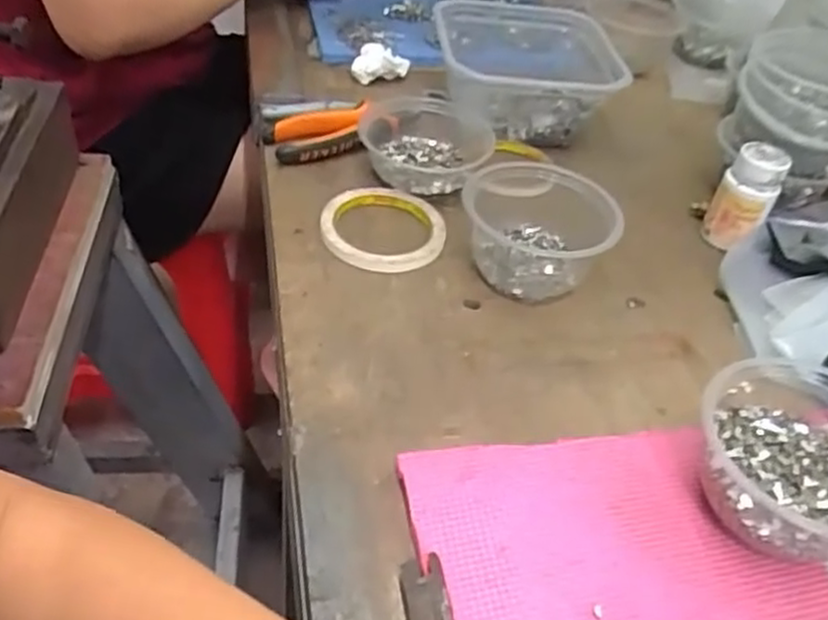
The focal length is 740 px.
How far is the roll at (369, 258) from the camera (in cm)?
59.0
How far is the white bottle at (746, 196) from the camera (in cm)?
61.3
